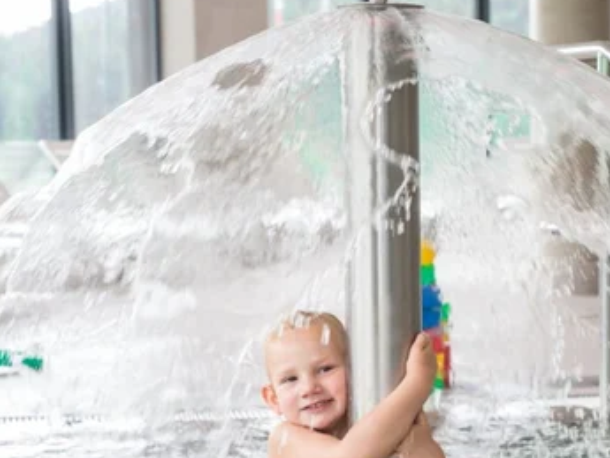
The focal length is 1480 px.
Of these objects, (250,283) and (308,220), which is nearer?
(308,220)

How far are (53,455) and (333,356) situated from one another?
3.04 m

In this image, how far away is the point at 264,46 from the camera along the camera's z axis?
2186 mm

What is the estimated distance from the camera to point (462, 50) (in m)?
2.11

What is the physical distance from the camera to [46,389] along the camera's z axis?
659 centimetres

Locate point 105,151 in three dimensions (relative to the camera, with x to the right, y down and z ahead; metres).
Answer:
(-0.32, -0.12, 2.38)

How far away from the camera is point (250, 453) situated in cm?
498

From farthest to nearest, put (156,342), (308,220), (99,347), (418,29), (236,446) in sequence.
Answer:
(99,347), (236,446), (156,342), (308,220), (418,29)

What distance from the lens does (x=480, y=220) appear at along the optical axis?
152 inches

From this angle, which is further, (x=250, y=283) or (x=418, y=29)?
(x=250, y=283)

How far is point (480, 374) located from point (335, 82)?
4025 mm

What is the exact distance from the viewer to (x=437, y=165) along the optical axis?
266cm

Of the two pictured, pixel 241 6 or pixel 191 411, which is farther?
pixel 241 6

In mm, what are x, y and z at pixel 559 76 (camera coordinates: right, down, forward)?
(384, -229, 2224)

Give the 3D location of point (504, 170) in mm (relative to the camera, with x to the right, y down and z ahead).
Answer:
(399, -116, 2943)

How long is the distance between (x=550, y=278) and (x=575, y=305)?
0.25 metres

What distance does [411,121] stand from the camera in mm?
1850

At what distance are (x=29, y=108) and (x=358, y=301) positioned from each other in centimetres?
1470

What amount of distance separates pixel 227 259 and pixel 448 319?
3.78 ft

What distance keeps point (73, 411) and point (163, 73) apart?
946 cm

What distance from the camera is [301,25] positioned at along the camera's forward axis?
6.97 feet

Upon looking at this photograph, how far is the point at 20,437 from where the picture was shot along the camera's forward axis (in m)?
5.36

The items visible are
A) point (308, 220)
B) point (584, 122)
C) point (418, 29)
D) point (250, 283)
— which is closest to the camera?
point (418, 29)
